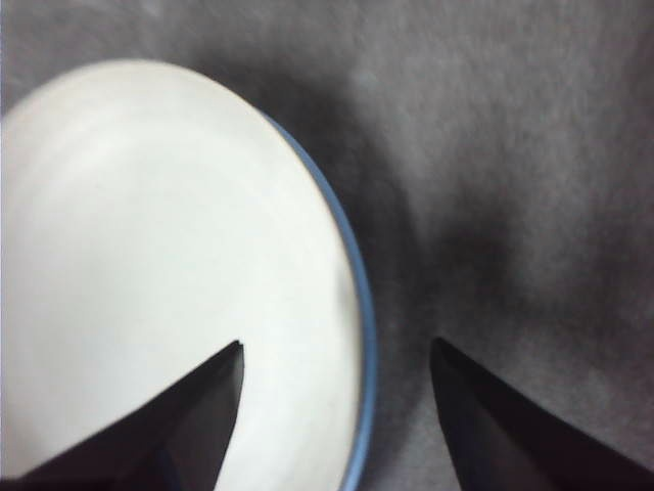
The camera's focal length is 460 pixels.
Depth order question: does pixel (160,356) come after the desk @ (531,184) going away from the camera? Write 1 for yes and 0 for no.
1
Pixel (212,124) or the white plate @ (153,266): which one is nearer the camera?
Pixel (212,124).
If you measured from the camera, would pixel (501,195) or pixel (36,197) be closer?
Pixel (501,195).
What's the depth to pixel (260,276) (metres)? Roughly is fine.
About 0.17 m.
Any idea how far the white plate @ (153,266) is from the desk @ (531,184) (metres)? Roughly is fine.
About 0.15 m.
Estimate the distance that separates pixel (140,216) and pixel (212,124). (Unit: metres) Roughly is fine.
About 0.06 m.
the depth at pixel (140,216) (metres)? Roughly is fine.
About 0.20 m.
